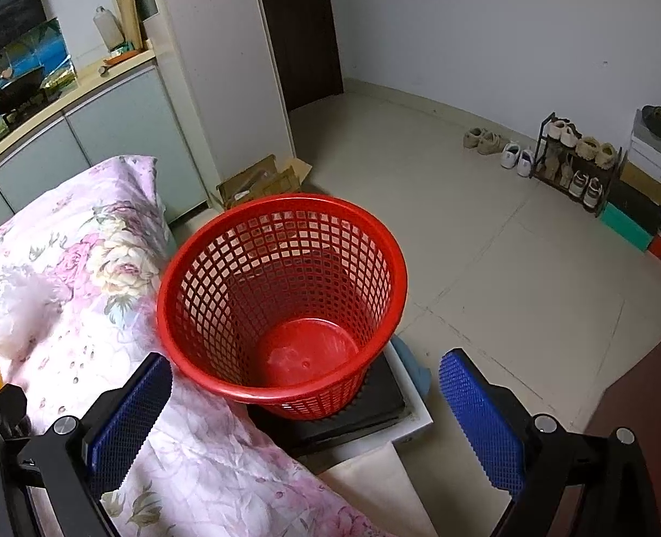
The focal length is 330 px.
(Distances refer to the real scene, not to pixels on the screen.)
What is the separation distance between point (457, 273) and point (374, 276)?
843mm

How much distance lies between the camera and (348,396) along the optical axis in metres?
0.33

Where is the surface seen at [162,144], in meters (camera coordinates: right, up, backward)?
(-0.646, 0.486, -1.112)

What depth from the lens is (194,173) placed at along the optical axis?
1.29 meters

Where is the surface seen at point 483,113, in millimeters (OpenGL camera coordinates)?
(884, 864, -1599)

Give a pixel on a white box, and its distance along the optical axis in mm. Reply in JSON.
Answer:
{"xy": [378, 411], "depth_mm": 349}

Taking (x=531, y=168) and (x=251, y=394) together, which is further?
(x=531, y=168)

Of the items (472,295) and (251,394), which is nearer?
(251,394)

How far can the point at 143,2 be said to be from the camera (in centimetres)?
70.1

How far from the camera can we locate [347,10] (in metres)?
1.72

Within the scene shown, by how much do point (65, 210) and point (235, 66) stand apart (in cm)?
76.8

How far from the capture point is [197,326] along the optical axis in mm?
289

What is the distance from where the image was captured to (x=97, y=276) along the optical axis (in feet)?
0.84

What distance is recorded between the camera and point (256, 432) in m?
0.22

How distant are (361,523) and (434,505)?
0.64m

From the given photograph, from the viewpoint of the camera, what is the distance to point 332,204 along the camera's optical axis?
0.31 m

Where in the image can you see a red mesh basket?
(282, 298)

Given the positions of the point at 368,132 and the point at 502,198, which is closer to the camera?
the point at 502,198

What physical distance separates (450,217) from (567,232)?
0.52m
